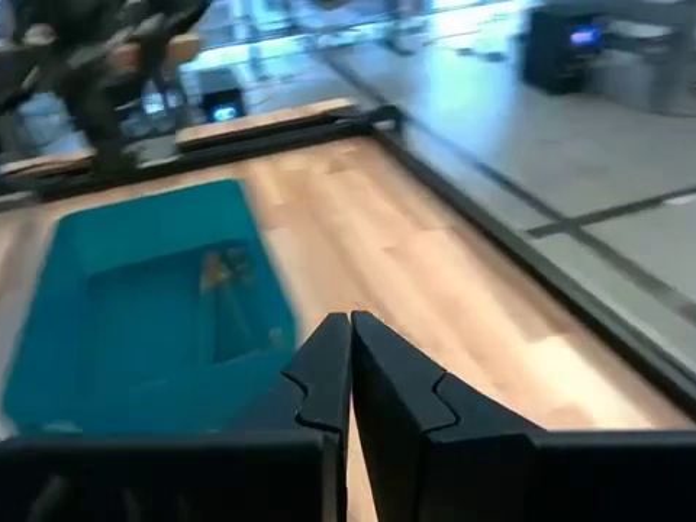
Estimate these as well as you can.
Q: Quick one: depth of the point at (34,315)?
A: That's 13.0 inches.
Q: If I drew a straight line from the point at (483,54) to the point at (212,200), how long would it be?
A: Best guess: 167.3 inches.
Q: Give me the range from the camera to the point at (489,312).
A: Around 15.9 inches.
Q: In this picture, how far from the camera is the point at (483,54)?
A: It's roughly 163.0 inches from the lens.
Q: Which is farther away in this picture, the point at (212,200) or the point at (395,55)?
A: The point at (395,55) is farther.
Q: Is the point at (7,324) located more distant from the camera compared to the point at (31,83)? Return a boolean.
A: True
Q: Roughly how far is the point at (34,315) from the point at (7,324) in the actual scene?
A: They're about 4.7 inches apart.
